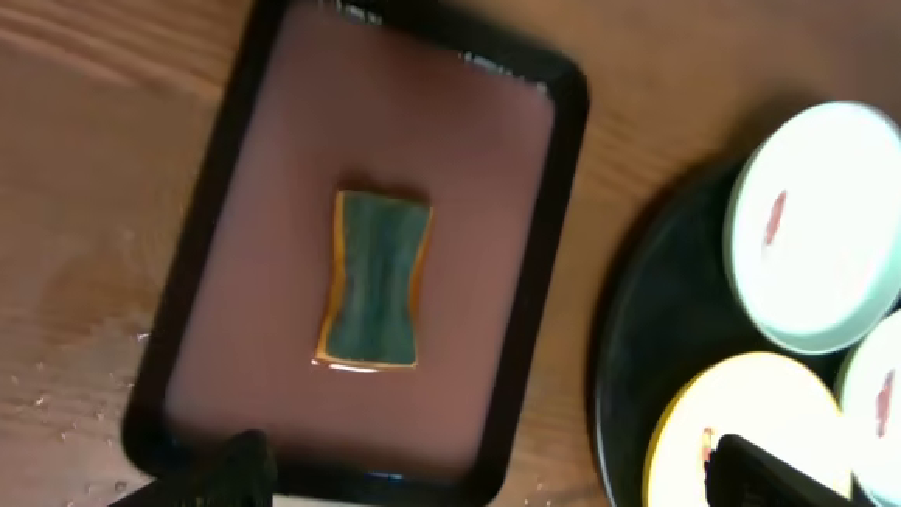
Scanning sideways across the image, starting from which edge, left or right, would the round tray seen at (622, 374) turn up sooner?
right
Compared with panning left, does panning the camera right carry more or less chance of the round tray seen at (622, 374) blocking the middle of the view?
more
